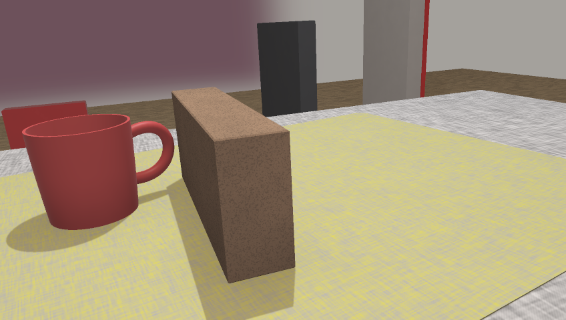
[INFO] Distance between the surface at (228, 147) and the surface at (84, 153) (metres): 0.134
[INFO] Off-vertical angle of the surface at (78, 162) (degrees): 2
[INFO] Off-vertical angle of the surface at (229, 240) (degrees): 0
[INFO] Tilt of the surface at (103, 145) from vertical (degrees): 2
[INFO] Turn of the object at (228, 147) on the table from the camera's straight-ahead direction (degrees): 19
